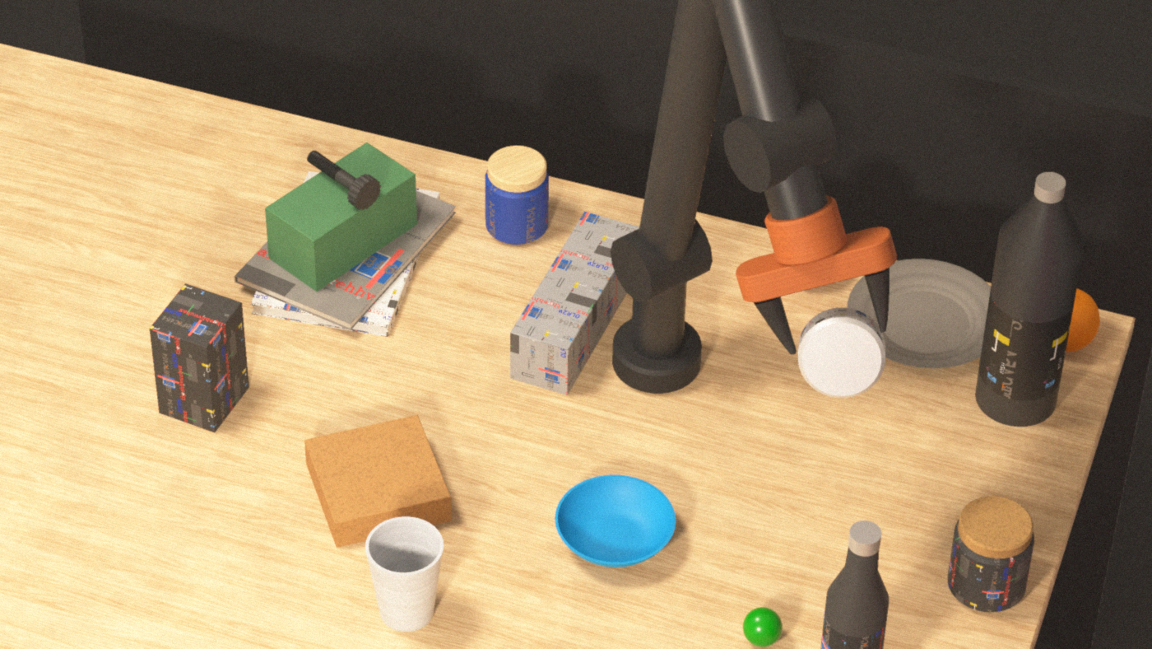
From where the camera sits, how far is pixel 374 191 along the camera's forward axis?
3.369m

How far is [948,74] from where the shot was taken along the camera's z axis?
11.679 ft

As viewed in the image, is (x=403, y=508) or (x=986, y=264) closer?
(x=403, y=508)

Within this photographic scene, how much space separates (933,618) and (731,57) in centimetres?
62.3

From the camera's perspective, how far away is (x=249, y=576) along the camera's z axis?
3.124 m

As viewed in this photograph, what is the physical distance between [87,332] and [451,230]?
0.431 metres

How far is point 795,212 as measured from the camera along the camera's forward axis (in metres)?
2.928

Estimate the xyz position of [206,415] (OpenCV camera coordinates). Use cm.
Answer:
(-39.2, 9.6, 325.5)

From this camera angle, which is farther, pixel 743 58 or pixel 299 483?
pixel 299 483

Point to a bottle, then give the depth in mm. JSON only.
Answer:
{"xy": [1030, 308], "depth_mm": 3172}

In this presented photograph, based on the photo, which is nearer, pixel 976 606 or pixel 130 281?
pixel 976 606

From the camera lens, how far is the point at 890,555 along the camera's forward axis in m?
3.158

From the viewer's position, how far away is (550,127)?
3825 millimetres

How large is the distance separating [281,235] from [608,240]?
36.0 cm

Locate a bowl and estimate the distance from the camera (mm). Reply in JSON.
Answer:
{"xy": [615, 520], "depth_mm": 3181}

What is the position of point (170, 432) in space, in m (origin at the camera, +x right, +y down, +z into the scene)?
(-0.431, 0.115, 3.268)

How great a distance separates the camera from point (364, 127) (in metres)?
3.934

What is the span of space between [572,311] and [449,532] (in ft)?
0.967

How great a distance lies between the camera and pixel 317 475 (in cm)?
317.7
